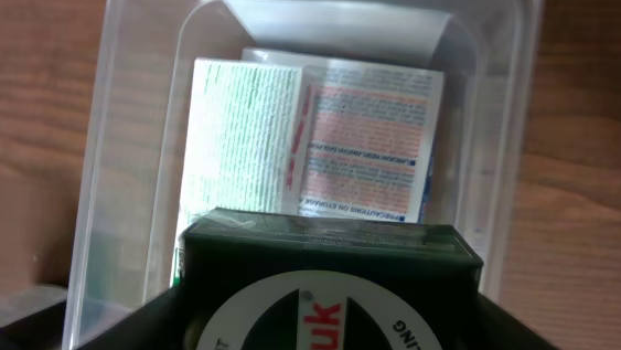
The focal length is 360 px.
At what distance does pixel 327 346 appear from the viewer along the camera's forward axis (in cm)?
7.5

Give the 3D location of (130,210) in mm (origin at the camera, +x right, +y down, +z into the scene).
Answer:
(-113, 22, 229)

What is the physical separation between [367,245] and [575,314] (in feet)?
0.572

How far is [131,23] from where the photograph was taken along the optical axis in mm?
229

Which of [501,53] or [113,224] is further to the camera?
[113,224]

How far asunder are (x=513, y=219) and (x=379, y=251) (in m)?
0.147

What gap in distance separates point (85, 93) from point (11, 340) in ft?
0.479

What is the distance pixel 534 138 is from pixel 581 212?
4.5cm

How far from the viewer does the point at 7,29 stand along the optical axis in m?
0.248

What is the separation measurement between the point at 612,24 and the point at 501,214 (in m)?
0.111

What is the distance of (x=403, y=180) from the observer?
16.6 centimetres

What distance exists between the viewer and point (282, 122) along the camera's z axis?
14.9 centimetres

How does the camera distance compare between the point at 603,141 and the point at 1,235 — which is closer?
the point at 603,141

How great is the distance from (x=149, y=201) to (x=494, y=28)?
0.224 m

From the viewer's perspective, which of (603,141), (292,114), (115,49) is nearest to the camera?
(292,114)

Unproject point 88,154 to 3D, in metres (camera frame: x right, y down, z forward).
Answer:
(-0.143, -0.014, 0.236)

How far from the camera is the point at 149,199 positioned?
227 mm

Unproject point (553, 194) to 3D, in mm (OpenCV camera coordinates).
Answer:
(127, 10, 181)

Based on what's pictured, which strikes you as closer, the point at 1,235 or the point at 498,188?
the point at 498,188

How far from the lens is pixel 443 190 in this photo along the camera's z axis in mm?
193

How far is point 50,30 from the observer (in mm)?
241

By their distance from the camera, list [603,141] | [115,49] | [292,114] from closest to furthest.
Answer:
[292,114] < [603,141] < [115,49]

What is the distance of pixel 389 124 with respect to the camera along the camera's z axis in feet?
0.545
